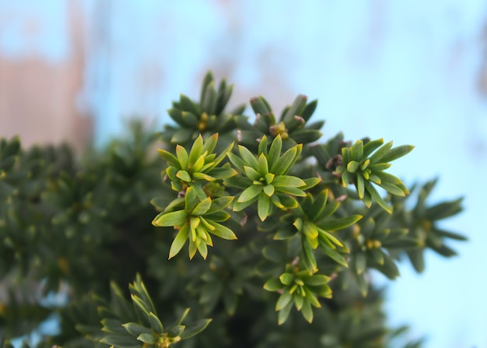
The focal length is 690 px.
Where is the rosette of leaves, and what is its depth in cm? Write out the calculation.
Location: (268, 177)
Endpoints: (227, 178), (319, 179)
Size in the image = √((319 − 227)² + (179 − 178)²) = 92 px
True size ≈ 3.0 cm
Depth = focal length × true size / size in the image = 690 × 3.0 / 92 = 22.5 cm
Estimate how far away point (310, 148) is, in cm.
25.1
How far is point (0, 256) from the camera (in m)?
0.284
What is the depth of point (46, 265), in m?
0.294
